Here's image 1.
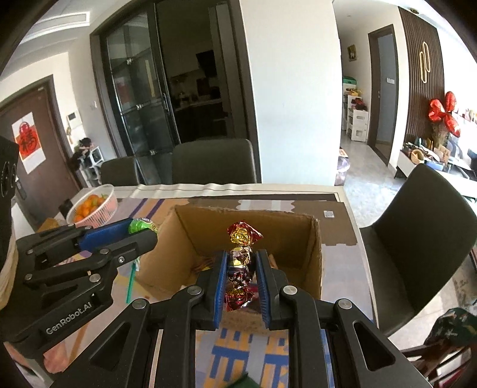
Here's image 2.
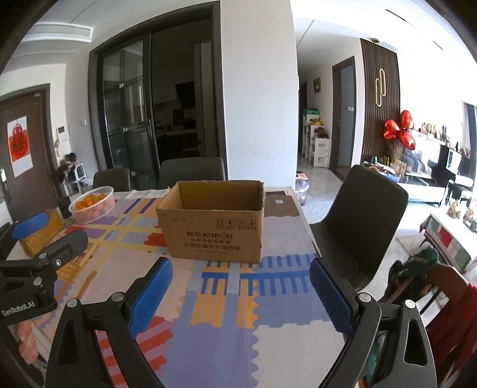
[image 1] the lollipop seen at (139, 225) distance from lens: 5.5 inches
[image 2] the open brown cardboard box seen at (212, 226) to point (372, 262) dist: 24.7 inches
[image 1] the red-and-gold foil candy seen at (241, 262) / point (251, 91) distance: 48.1 inches
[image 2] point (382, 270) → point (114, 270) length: 68.3 inches
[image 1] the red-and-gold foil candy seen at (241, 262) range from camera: 4.3 inches
